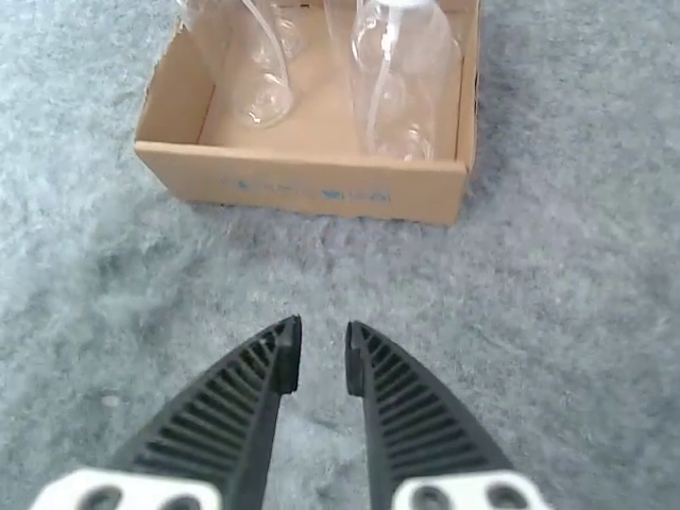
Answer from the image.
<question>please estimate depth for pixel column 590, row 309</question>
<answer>23.1 cm, roughly.</answer>
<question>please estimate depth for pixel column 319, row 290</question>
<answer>24.7 cm, roughly.</answer>
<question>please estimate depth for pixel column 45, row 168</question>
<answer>30.4 cm, roughly.</answer>
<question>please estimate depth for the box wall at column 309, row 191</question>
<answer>23.9 cm, roughly.</answer>
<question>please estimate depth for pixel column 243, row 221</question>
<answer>27.1 cm, roughly.</answer>
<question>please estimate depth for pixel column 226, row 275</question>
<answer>25.9 cm, roughly.</answer>
